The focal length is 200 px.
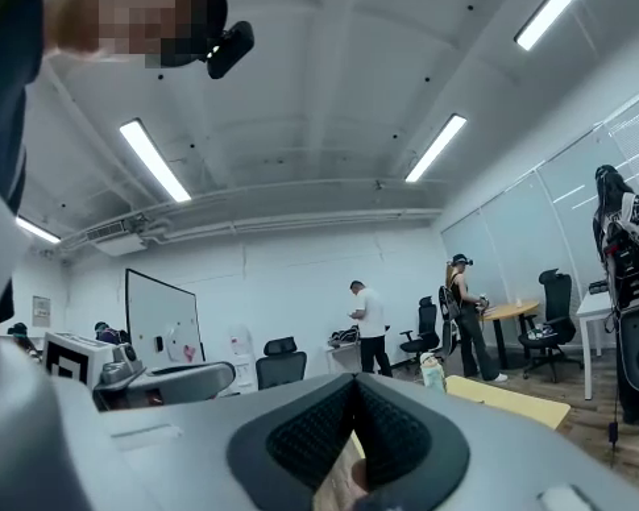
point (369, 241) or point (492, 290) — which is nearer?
point (492, 290)

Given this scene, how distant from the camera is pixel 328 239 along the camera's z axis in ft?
11.310

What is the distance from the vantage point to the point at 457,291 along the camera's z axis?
6.098 feet

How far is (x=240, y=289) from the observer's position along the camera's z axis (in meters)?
3.043

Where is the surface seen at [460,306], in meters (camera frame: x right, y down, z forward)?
(1.554, 0.549, 1.816)

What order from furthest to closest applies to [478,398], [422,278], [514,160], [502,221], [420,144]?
[422,278]
[420,144]
[502,221]
[514,160]
[478,398]

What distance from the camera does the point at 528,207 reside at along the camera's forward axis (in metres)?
1.629

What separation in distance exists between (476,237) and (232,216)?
407.3 centimetres

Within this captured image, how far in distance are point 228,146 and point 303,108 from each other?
3.764ft

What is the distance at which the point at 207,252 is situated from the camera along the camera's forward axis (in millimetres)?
3227

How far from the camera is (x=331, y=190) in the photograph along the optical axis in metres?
3.575

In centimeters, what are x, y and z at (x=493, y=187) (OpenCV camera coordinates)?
(240.4, -104.6, 212.9)

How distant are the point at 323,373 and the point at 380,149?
367.2 centimetres

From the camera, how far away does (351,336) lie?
8.080 ft

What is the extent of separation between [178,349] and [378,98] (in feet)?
11.216

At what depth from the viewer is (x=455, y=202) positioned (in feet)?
9.594

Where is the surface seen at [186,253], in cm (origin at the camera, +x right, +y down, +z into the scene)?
(-227.1, -6.9, 319.5)

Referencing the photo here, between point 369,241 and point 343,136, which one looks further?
point 369,241

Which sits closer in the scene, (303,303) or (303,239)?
(303,303)

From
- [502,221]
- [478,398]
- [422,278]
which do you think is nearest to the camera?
[478,398]

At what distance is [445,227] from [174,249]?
486.6 cm

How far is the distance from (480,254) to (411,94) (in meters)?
2.524

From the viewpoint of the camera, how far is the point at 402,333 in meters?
2.842
